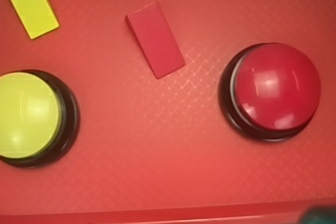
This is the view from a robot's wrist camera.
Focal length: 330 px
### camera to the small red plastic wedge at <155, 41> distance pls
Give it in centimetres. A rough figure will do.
Somewhere near 29 cm.

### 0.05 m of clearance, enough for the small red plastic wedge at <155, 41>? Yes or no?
yes

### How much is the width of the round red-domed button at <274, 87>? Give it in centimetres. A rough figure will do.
It's about 8 cm across.

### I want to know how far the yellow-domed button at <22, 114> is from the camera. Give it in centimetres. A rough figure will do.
It's about 26 cm away.

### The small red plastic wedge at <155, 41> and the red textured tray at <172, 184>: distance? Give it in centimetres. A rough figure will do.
Around 13 cm.

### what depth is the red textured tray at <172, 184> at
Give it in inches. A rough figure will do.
12 in or so.

